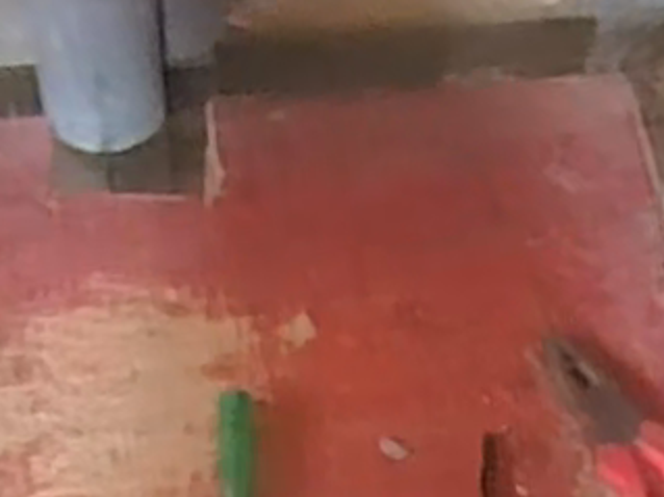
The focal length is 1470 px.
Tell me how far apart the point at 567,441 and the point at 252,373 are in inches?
7.04

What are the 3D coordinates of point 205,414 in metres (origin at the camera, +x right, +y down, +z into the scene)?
(-0.071, 0.093, 0.815)

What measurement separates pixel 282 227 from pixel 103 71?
0.460 ft

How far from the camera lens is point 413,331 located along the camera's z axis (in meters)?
0.849

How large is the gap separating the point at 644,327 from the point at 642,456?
3.00 inches

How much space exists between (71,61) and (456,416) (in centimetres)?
29.3

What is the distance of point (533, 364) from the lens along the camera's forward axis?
2.743 ft

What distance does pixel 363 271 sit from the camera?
87.0cm

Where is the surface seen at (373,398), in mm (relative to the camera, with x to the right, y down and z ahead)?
(23, 84, 827)

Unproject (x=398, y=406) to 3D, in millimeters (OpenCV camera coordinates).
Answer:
(37, 89, 824)

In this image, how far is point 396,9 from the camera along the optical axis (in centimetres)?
96.9

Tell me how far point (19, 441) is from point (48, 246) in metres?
0.123

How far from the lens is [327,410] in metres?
0.821

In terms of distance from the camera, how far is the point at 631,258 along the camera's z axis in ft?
2.856

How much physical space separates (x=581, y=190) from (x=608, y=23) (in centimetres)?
17.2

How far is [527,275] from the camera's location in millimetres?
866

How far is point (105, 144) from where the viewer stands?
0.900 meters

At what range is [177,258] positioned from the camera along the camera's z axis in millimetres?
864
